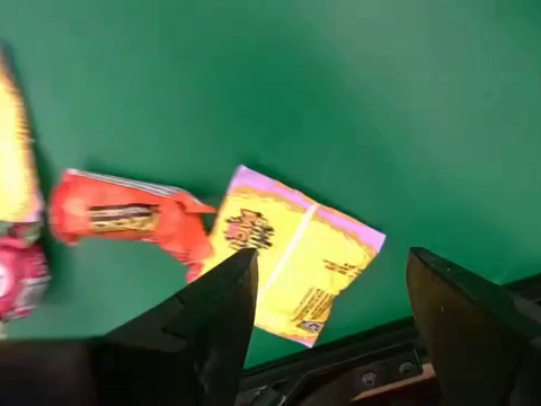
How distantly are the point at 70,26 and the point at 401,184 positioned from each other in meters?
0.157

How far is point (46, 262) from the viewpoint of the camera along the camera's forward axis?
0.200 metres

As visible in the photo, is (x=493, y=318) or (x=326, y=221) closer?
(x=493, y=318)

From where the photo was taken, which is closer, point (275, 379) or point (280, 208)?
point (280, 208)

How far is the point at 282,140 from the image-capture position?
6.54 inches

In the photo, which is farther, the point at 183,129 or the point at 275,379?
the point at 275,379

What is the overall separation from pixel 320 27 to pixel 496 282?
157 mm

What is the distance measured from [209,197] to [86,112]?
2.56 inches

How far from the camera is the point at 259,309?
0.193 metres

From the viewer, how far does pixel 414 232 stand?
179 millimetres

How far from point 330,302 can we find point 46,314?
0.157 metres

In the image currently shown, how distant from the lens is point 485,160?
16.2 centimetres

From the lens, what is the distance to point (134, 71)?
0.524 feet

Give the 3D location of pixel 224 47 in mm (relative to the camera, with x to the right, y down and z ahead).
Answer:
(-18, -64, 153)

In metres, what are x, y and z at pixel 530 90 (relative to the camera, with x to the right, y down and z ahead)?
(0.113, -0.049, 0.149)

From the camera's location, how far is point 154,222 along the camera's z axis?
0.550 feet

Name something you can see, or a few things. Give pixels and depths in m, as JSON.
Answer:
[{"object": "orange-red packet", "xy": [127, 214], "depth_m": 0.166}, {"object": "yellow packet", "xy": [285, 265], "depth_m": 0.182}]

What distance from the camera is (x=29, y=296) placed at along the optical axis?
7.53 inches
